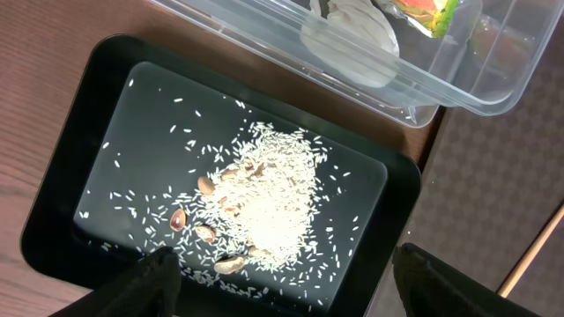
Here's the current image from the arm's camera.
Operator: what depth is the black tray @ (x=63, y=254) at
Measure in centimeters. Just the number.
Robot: 23.4
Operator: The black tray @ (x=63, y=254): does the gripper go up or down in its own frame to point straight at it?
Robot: down
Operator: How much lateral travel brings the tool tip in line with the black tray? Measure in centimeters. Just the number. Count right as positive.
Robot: -18.2
